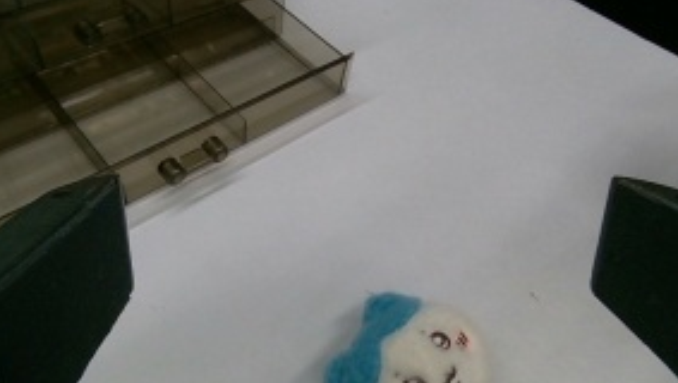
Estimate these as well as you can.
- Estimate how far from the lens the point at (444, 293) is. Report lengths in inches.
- 9.6 in
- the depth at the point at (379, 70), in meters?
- 0.348 m
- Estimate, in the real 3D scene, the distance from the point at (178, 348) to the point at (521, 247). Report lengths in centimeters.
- 17.3 cm
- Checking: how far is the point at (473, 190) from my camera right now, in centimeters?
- 29.1 cm
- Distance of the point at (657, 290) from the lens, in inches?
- 3.4 in
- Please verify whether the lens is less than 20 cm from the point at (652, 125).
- Nope
